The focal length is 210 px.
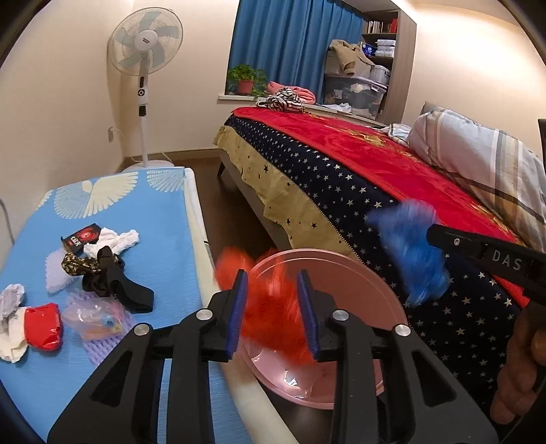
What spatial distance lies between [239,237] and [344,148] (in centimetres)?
61.2

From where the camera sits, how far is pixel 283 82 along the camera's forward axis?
1.934m

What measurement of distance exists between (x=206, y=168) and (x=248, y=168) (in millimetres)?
782

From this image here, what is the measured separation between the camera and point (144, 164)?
1.155m

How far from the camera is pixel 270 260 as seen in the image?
311 mm

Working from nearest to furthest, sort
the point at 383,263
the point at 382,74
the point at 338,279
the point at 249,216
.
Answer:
1. the point at 383,263
2. the point at 338,279
3. the point at 249,216
4. the point at 382,74

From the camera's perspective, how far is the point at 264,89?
1.704 meters

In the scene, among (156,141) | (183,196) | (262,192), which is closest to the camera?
(183,196)

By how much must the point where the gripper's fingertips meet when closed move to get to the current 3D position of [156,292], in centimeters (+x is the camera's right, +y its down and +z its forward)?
(-14.3, 5.0, 8.9)

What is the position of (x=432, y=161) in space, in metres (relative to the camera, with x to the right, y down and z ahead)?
(0.565, -0.221, 0.566)

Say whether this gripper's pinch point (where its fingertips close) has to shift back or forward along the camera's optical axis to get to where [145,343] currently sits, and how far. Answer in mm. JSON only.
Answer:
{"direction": "back", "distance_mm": 74}

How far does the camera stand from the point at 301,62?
1874 mm

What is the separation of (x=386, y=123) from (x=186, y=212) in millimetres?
2583

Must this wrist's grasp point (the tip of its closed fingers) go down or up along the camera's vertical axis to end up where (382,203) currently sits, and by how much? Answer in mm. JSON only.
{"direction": "up", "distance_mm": 66}

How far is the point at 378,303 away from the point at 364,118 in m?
2.244

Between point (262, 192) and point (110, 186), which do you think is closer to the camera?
point (110, 186)

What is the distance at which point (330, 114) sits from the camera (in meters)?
1.778

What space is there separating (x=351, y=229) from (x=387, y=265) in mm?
94

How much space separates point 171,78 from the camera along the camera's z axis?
1061 mm

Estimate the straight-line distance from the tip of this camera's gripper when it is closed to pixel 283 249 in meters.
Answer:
0.460

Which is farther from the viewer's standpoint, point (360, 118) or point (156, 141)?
point (360, 118)

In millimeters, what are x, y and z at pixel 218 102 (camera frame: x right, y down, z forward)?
(-406, -896, 1337)

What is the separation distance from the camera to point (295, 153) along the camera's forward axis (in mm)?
482

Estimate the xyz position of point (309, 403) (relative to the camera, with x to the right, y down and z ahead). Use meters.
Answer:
(0.036, 0.179, 0.150)

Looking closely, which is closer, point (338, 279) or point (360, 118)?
point (338, 279)

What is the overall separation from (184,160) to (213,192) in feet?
1.749

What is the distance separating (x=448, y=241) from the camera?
0.390ft
